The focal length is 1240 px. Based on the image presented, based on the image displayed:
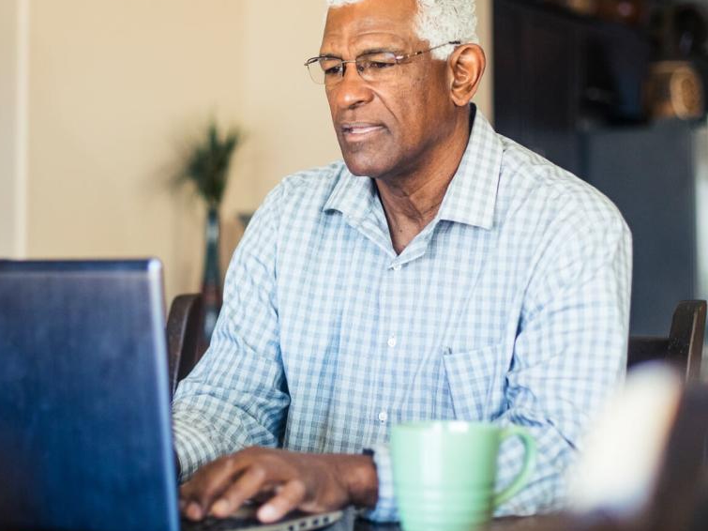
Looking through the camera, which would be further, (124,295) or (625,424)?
(124,295)

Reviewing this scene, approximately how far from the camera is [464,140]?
1621 millimetres

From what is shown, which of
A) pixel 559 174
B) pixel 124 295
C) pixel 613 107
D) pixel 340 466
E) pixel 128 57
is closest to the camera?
pixel 124 295

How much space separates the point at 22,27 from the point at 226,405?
90.1 inches

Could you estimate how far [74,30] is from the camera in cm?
363

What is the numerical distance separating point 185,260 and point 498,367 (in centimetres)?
277

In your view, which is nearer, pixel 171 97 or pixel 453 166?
pixel 453 166

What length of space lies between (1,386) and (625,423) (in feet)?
2.00

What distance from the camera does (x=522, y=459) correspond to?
1055 mm

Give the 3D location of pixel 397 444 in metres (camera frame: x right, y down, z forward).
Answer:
(0.03, 0.13, 0.88)

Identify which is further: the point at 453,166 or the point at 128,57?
the point at 128,57

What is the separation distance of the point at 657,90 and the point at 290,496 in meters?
5.15

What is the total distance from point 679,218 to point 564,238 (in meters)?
3.70

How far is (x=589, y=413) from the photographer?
121cm

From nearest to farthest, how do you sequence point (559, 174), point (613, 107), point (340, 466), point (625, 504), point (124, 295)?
point (625, 504) < point (124, 295) < point (340, 466) < point (559, 174) < point (613, 107)

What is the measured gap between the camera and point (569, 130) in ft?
16.8

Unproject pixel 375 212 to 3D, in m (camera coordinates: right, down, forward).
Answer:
(0.03, -0.07, 1.59)

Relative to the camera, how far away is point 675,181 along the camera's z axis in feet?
16.1

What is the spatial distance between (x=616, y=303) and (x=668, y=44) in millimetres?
5014

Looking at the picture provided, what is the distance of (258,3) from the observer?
4293mm

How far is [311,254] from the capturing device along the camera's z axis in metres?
1.58

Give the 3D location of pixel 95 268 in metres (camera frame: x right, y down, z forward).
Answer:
(-0.18, 0.00, 0.83)

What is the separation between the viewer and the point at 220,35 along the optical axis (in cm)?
422
